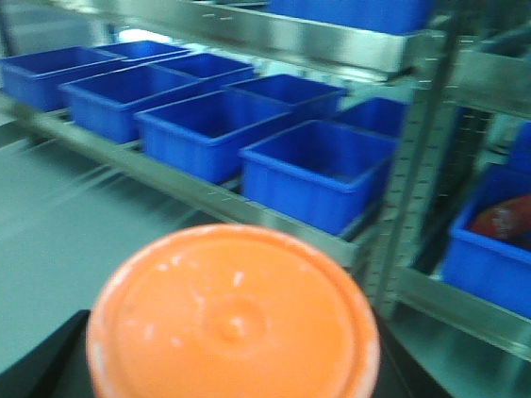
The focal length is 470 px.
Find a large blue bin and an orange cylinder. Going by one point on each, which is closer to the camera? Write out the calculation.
Large blue bin: pixel (33, 77), depth ≈ 180.2 cm
Orange cylinder: pixel (232, 339), depth ≈ 8.4 cm
Comparison: 8.4 < 180.2
Closer: orange cylinder
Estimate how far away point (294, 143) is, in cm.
158.0
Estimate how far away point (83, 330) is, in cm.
10.5
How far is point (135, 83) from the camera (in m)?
1.99
